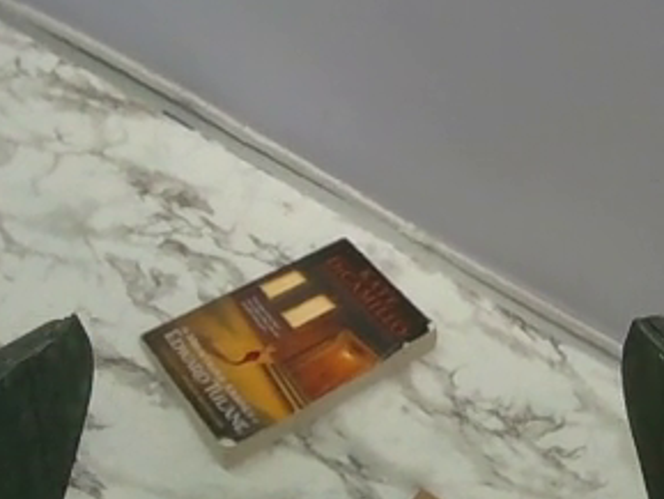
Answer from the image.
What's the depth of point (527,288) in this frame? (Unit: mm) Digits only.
787

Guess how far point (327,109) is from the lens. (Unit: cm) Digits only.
81

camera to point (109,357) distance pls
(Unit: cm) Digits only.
71

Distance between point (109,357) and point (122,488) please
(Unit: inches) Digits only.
4

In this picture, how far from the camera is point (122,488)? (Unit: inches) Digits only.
25

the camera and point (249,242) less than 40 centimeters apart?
nope

